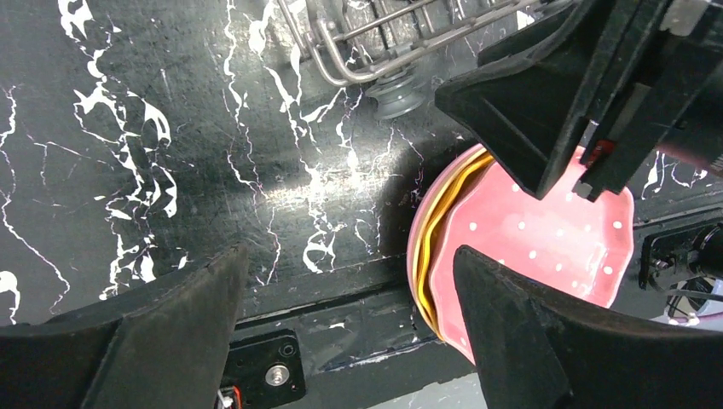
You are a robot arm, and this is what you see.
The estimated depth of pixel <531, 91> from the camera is 14.8 centimeters.
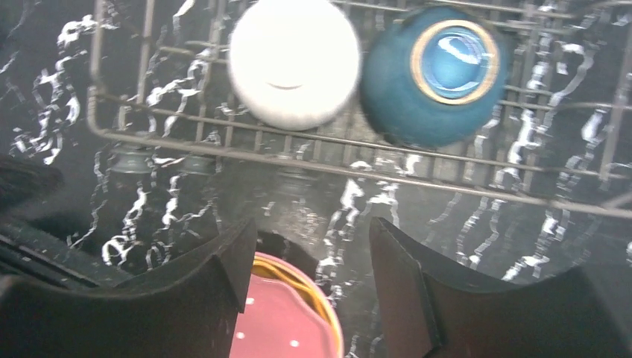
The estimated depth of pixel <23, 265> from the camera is 35.3 centimeters.
